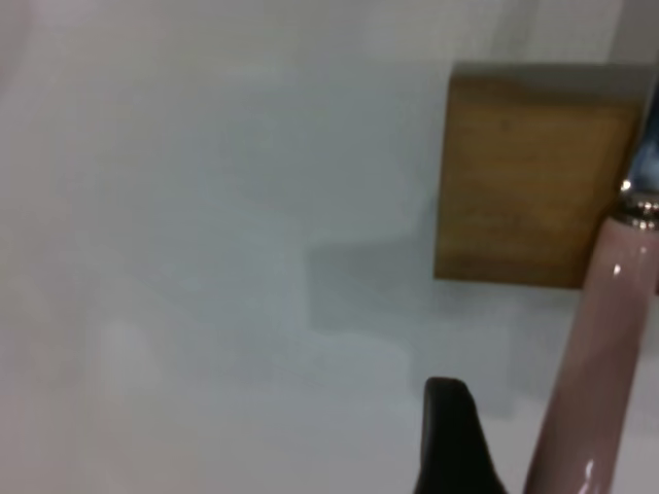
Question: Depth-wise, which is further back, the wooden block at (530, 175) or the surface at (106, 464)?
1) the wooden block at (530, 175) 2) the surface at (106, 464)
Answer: 2) the surface at (106, 464)

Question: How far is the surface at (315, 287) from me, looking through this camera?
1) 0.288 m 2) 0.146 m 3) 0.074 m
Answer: 2) 0.146 m

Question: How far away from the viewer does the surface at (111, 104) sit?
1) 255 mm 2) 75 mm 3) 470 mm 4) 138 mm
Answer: 4) 138 mm

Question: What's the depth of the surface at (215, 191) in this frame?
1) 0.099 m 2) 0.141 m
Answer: 2) 0.141 m

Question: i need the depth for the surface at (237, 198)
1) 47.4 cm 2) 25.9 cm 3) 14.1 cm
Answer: 3) 14.1 cm

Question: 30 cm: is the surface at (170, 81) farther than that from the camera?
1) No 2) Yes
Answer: 1) No

